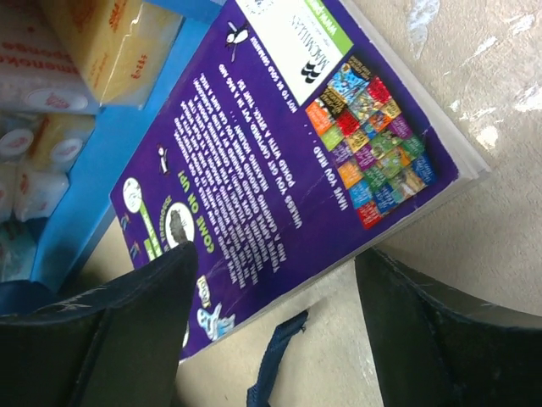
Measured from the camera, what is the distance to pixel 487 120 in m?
0.115

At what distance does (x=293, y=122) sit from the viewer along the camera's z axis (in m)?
0.137

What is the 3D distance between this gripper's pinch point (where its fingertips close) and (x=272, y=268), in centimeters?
0.9

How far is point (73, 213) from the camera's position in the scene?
0.973 ft

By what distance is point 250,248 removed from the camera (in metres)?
0.159

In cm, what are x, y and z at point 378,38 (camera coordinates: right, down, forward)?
(3.7, -6.3, 12.2)

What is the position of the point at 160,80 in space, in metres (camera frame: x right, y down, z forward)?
(-0.070, -0.077, 0.199)

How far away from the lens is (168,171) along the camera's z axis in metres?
0.196

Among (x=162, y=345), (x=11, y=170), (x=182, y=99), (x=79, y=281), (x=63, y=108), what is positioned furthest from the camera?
(x=79, y=281)

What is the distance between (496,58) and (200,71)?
12.9 centimetres

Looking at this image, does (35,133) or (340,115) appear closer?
(340,115)

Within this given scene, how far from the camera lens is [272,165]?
0.480 feet

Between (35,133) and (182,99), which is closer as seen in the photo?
(182,99)

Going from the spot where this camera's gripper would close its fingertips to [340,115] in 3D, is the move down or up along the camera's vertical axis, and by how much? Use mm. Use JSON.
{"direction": "up", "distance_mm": 52}

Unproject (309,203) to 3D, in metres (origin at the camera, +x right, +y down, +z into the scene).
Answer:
(0.013, -0.002, 0.136)

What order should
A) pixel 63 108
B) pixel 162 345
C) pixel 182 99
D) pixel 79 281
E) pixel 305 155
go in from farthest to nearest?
pixel 79 281
pixel 63 108
pixel 182 99
pixel 305 155
pixel 162 345

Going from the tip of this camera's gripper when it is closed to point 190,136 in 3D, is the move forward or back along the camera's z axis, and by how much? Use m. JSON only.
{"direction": "forward", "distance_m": 0.029}

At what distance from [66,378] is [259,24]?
14.1cm

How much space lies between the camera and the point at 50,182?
279mm

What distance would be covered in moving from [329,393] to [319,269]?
3.28 inches

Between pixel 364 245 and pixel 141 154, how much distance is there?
0.155 metres

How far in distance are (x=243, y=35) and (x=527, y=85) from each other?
11.2cm

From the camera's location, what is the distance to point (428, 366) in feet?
0.252

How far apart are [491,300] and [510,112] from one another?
6.8cm

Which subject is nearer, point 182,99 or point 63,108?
point 182,99

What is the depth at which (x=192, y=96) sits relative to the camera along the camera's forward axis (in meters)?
0.175

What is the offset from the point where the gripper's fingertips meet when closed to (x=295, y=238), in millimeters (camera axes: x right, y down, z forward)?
(9, -5, -8)
